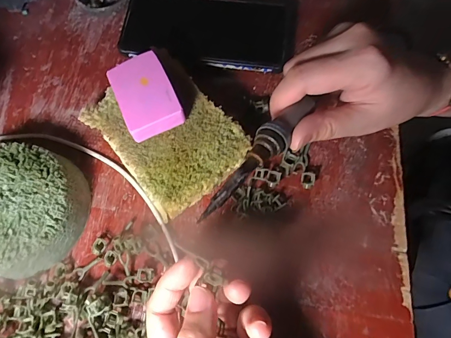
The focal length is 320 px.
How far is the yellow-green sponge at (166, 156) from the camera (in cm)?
27.7
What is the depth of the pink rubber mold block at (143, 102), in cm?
25.7
